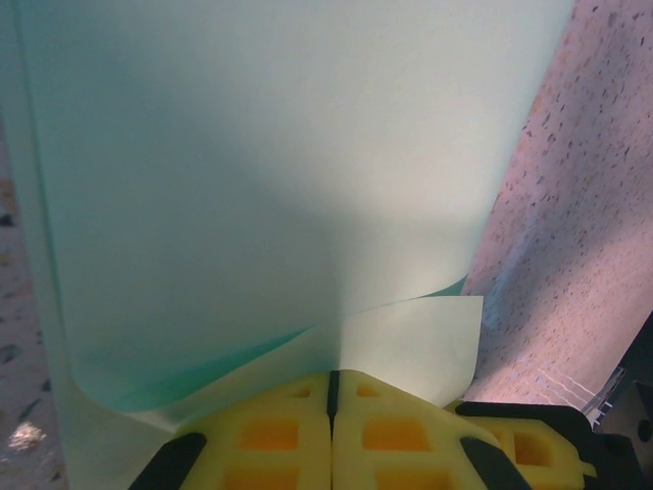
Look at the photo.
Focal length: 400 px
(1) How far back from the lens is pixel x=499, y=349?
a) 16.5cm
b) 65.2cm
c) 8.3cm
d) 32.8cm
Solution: a
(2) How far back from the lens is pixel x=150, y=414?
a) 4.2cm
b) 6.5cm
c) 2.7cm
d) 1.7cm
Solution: b
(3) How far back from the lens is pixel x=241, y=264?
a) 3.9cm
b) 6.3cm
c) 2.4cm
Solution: b
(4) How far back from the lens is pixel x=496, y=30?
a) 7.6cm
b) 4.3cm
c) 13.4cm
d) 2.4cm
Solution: a
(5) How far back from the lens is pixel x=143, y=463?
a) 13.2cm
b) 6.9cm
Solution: b
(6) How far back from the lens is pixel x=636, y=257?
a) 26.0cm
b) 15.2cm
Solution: a
